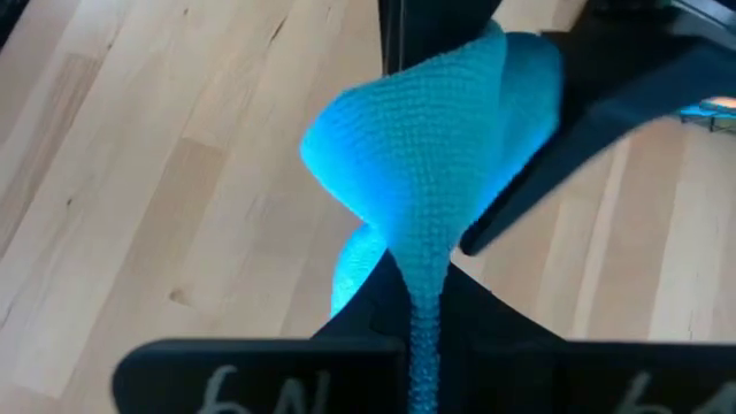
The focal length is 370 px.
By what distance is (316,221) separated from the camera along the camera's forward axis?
12.52 inches

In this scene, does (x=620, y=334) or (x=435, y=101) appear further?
(x=620, y=334)

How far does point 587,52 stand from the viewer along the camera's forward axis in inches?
4.38

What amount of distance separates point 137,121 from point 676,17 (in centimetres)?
36.8

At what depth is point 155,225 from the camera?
1.035 feet

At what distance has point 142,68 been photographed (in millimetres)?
339

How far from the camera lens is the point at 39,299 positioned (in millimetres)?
305

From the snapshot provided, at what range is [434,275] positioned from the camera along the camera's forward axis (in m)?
0.085

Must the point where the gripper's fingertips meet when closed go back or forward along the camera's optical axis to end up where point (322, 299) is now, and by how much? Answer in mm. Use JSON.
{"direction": "forward", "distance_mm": 198}

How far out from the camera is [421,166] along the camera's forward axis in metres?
0.090

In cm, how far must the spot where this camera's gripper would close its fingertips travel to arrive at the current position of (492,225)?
4.1

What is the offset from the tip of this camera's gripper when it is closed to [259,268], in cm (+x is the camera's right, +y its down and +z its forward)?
(-9.8, 3.3, 20.2)

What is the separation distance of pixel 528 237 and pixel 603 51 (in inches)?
9.20

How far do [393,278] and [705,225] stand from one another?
376 mm

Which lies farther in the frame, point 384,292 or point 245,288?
point 245,288

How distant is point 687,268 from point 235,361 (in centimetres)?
40.4

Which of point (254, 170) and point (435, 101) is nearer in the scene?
point (435, 101)

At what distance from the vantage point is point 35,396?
0.292 meters

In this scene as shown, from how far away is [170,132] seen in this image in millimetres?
329

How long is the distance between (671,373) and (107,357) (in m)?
0.368

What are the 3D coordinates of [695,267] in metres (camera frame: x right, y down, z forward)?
(0.282, 0.052, 0.316)

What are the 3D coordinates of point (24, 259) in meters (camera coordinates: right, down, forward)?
(-0.283, 0.044, 0.309)

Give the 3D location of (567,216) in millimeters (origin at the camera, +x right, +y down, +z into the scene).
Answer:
(176, 9, 322)

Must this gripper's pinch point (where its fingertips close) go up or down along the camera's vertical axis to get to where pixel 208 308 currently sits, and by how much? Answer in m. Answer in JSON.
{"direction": "down", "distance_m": 0.065}

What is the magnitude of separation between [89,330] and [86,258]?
0.059m
